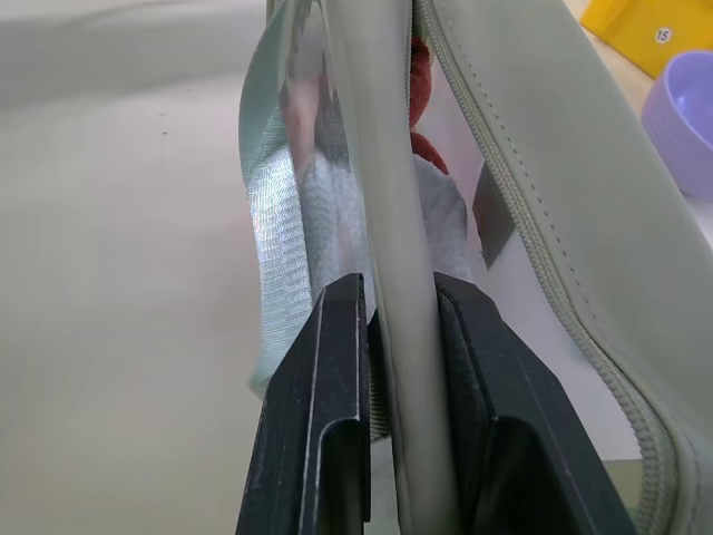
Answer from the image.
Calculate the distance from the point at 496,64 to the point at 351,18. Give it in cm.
3.7 centimetres or so.
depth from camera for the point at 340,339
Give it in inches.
Depth: 2.6 inches.
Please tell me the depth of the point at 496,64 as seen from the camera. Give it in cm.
Roughly 10.3 centimetres from the viewpoint.
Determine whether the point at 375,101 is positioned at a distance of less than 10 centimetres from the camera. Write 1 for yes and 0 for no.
1
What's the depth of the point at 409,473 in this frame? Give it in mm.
Roughly 67 millimetres from the viewpoint.
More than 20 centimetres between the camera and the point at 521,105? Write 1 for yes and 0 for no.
0
